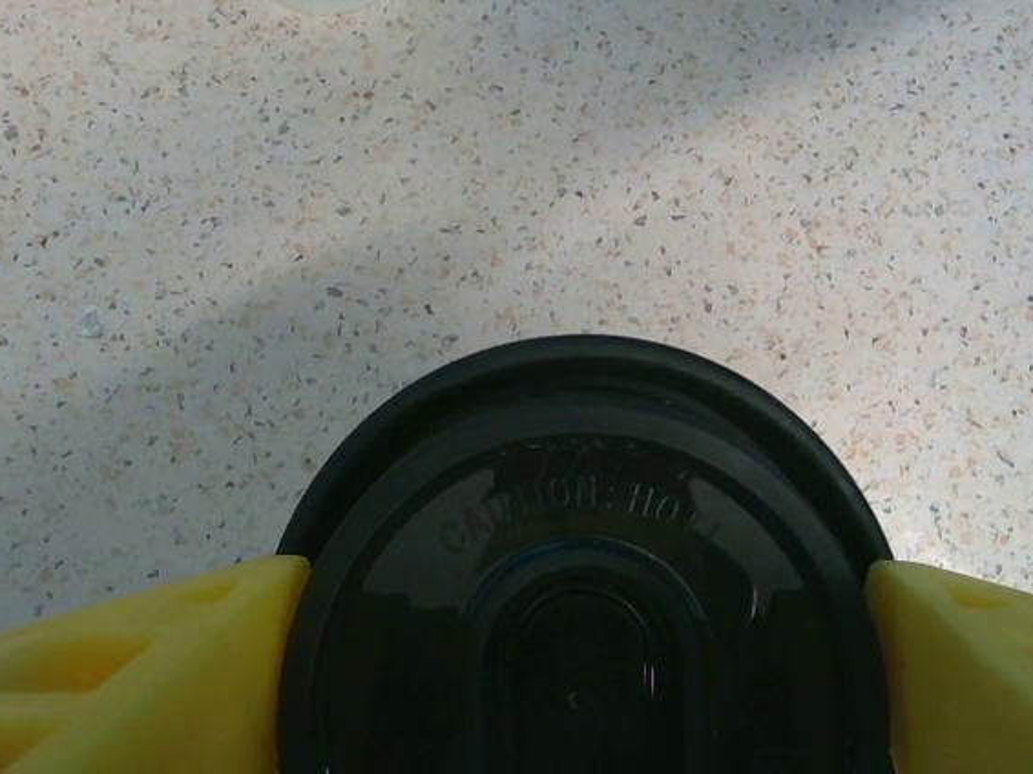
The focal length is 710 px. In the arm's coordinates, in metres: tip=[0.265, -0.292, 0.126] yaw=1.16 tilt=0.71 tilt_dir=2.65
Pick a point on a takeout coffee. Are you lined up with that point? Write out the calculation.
Takeout coffee: at (579, 574)
Spot straight below the gripper: (588, 595)
Offset right in the picture ≈ -0.002 m
Offset up in the picture ≈ 0.004 m
Picture right, in the arm's axes = (cos(yaw), sin(yaw)) = (cos(1.16), sin(1.16)) = (0.399, 0.917)
Picture up, in the arm's axes = (-sin(yaw), cos(yaw)) = (-0.917, 0.399)
Move = offset right × picture right + offset up × picture up = -0.002 × (0.399, 0.917) + 0.004 × (-0.917, 0.399) = (-0.004, 0.000) m
New position = tip + move = (0.265, -0.292) + (-0.004, 0.000) = (0.261, -0.292) m
Distance to move = √((-0.004)² + 0.000²) = 0.004 m
Lined up (within 0.02 m)? 0.004 < 0.02, so yes
